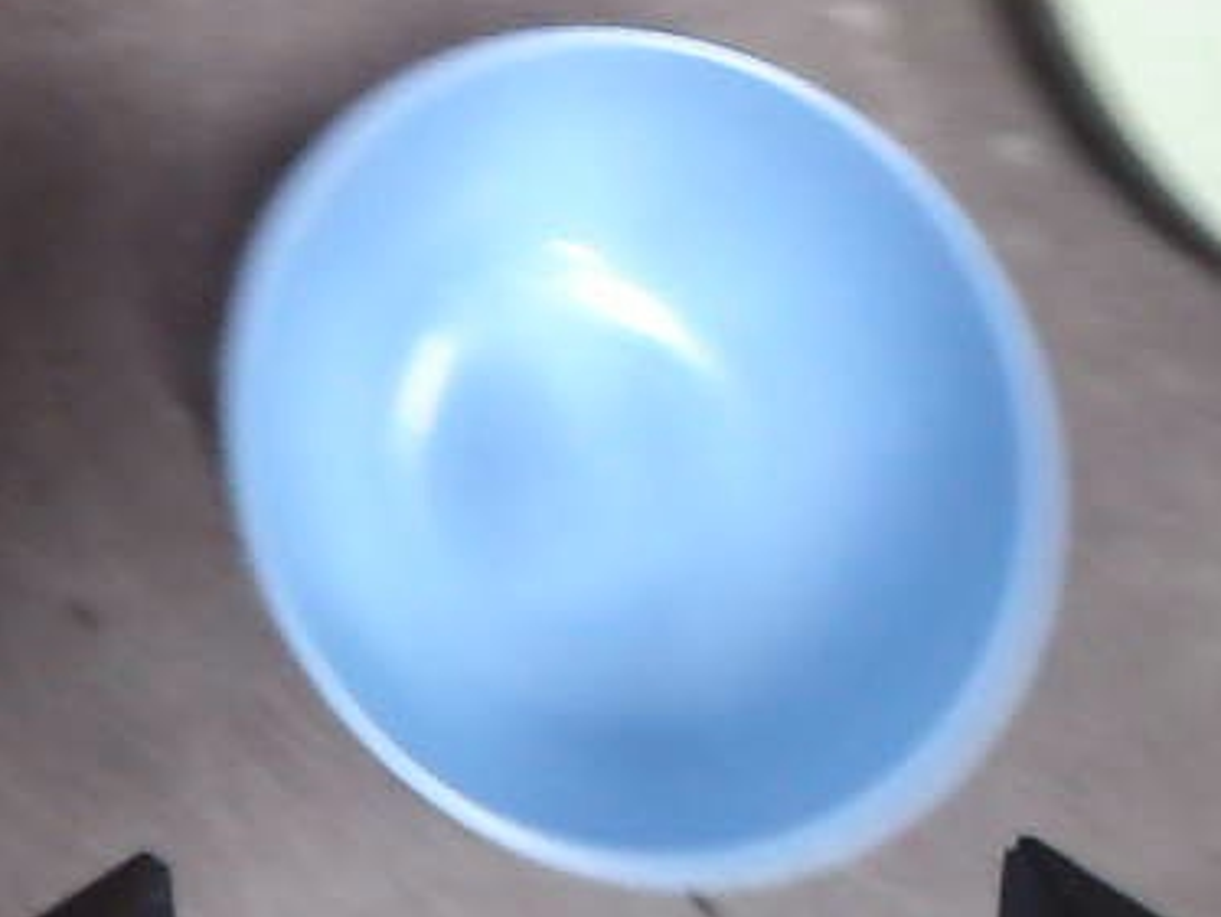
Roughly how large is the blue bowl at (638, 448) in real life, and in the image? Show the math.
True size ≈ 14.4 cm
Edges: (392, 78), (895, 833)
Size in the image = sqrt((895 - 392)^2 + (833 - 78)^2) = 907 px
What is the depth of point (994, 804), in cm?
30.0
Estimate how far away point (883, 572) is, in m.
0.270
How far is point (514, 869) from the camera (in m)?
0.275
